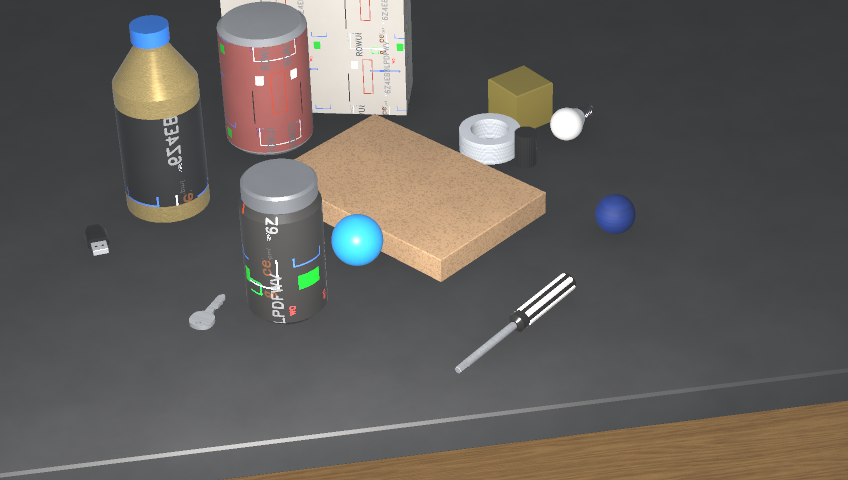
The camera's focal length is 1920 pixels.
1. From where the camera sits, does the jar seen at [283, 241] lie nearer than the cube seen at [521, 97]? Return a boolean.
True
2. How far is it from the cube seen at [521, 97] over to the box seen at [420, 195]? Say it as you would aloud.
Fifteen centimetres.
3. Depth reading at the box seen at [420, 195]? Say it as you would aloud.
One hundred fifty-two centimetres.
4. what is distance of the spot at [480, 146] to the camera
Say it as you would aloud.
One hundred fifty-eight centimetres.
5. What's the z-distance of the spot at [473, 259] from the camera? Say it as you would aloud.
One hundred forty-eight centimetres.
